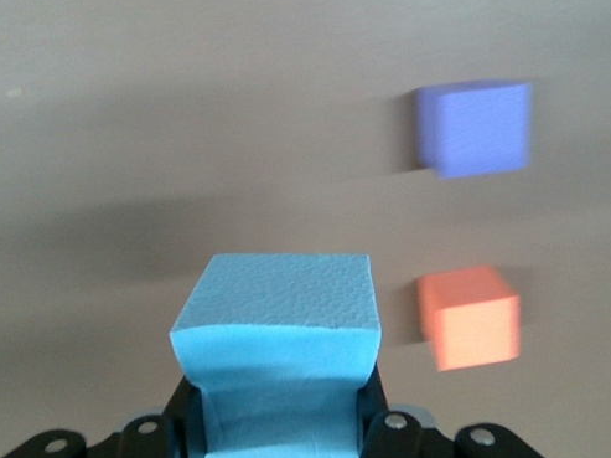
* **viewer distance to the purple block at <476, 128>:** 32.6 centimetres
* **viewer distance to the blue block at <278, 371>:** 15.0 centimetres
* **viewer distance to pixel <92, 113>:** 37.4 centimetres
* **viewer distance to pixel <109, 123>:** 37.7 centimetres
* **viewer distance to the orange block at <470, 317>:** 38.8 centimetres
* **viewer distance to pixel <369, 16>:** 35.1 centimetres
